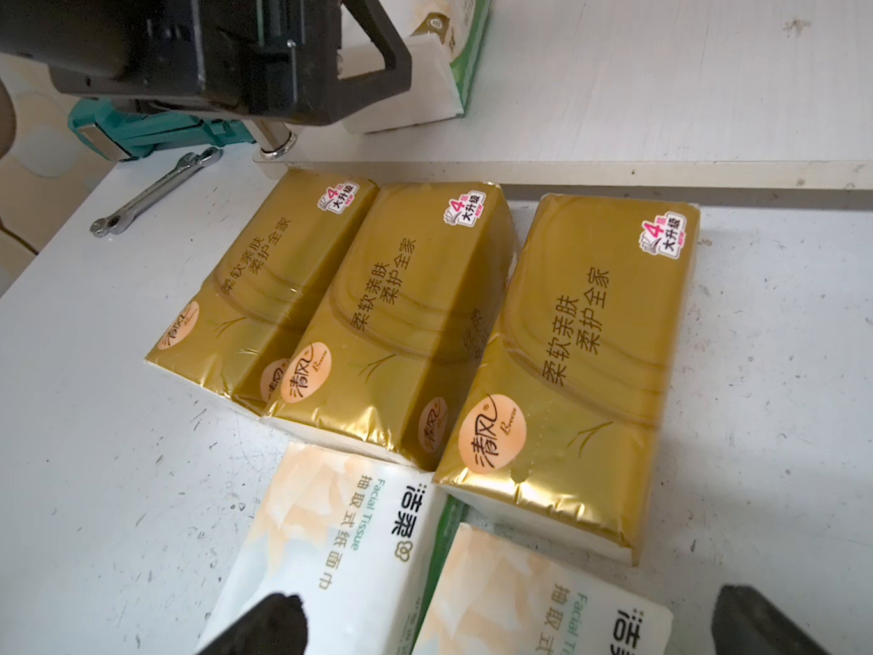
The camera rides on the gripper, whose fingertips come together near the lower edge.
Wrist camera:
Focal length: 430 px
1. to point at the gold tissue boxes near column 394, row 319 how must the gripper move in left right and up down
a) 2.2 inches to the left / 0.6 inches up
b) 2.2 inches to the right / 0.6 inches up
a) 2.2 inches to the left / 0.6 inches up
2. What is the depth value of the gold tissue boxes near column 394, row 319?
a) 8.6 inches
b) 15.6 inches
a) 8.6 inches
